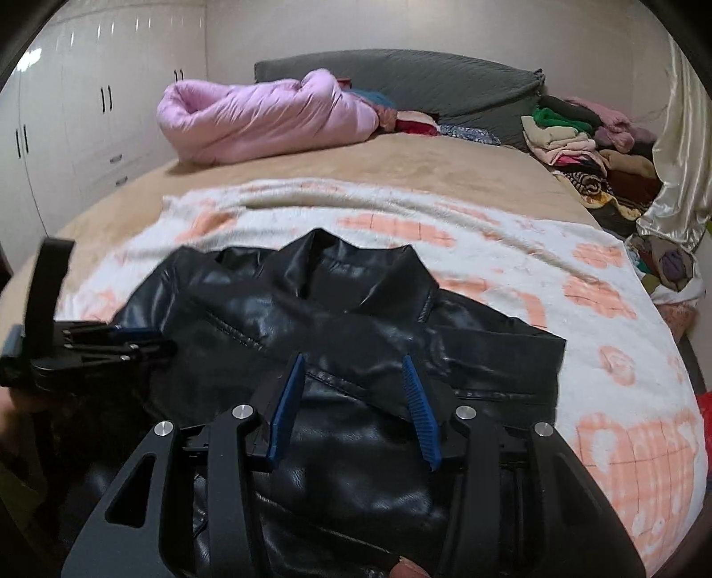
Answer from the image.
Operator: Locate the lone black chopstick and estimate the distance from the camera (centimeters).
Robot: Not in view.
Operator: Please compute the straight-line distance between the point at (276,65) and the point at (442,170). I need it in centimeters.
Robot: 189.6 centimetres.
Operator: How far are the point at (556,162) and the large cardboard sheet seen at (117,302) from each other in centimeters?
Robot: Not visible.
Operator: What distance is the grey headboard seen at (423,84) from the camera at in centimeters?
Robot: 138.4 centimetres.
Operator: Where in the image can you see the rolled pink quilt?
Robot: (266,119)
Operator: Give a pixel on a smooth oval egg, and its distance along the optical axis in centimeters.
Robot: Not in frame.
